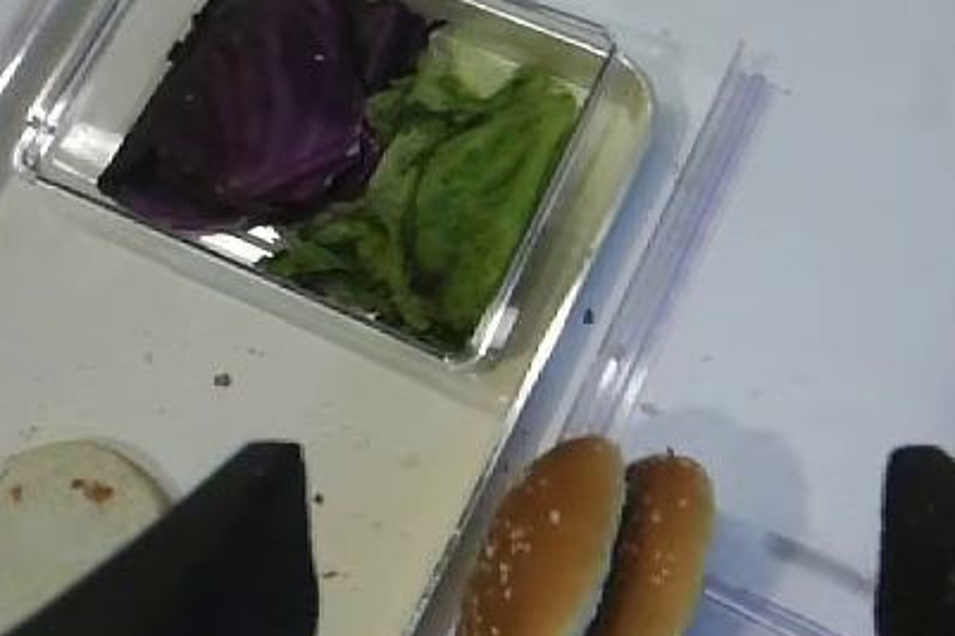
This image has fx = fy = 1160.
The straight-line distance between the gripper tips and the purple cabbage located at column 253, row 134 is 349 millimeters.
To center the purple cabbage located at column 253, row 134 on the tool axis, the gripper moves 127 millimeters to the left and 60 millimeters down.
